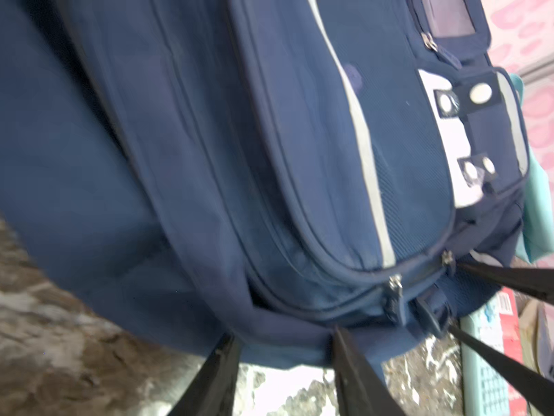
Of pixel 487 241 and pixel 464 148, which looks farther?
pixel 487 241

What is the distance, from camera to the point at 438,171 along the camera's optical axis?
158mm

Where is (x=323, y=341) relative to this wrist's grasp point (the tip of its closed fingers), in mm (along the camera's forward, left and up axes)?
(4, -18, -2)

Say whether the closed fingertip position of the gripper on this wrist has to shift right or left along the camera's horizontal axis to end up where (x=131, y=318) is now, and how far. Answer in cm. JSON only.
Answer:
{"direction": "left", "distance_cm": 6.2}

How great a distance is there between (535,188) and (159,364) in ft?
1.557

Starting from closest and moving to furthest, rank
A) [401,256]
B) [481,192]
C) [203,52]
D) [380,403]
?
1. [380,403]
2. [203,52]
3. [401,256]
4. [481,192]

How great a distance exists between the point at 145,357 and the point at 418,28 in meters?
0.301

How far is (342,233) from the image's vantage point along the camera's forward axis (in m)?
0.102

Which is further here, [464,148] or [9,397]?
[464,148]

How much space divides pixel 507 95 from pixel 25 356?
0.420 m

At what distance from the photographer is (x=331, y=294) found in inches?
4.40

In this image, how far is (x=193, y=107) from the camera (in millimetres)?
82

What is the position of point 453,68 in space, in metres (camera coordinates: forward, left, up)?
(0.217, -0.169, 0.124)

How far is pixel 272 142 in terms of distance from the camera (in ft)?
0.267

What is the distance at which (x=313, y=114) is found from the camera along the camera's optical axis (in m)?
0.099

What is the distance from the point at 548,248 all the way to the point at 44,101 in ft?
1.771

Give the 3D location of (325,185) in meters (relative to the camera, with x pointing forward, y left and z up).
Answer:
(0.100, -0.021, 0.009)

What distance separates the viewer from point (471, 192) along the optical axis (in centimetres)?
19.2

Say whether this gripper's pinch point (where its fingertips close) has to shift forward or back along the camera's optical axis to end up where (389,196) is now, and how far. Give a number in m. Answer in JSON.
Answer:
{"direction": "forward", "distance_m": 0.028}

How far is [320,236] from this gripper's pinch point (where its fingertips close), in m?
0.043

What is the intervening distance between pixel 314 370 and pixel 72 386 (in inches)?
5.00

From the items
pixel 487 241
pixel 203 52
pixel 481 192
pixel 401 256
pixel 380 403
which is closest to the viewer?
pixel 380 403

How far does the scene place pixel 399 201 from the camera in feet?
0.419

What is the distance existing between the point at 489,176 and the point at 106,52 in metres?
0.289

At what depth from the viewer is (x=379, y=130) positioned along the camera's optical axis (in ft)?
0.435

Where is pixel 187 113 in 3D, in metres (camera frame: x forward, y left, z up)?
(0.081, 0.031, 0.030)
